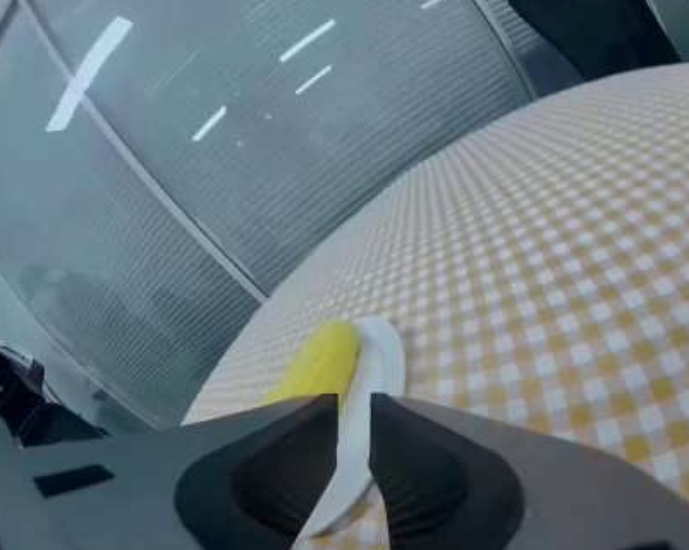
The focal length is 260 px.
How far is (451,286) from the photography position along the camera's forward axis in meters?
0.217

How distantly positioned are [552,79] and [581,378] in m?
0.981

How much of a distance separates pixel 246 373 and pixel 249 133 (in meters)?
0.598

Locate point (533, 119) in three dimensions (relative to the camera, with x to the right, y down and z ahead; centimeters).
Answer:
(32.0, -26.4, 34.0)

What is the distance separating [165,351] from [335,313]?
95.8cm

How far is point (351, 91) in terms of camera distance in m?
0.596

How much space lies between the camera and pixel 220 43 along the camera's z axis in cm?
51.2

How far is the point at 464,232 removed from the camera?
25.9 cm

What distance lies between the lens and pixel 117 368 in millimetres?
950

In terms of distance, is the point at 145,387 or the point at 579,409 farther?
the point at 145,387

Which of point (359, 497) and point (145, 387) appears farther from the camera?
point (145, 387)

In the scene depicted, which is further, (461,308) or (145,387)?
(145,387)

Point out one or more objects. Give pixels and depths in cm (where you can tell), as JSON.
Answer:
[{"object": "checked table", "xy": [624, 226]}, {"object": "yellow corn", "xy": [315, 358], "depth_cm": 19.7}, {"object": "white plate", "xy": [375, 351], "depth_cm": 21.3}]

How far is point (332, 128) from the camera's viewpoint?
0.635m

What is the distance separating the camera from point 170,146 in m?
0.617

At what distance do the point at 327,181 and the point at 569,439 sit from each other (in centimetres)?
71.2

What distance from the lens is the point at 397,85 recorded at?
0.592m

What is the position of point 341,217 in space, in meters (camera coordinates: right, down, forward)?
(-0.010, -0.166, 0.739)
